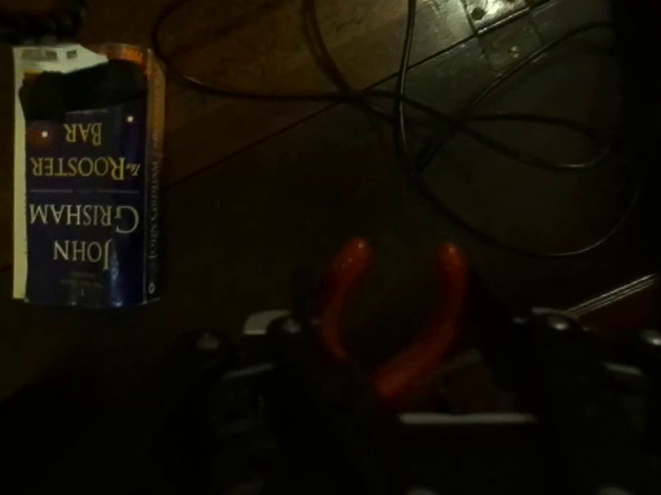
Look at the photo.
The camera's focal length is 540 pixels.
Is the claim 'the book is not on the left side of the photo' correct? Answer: no
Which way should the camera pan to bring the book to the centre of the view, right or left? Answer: left
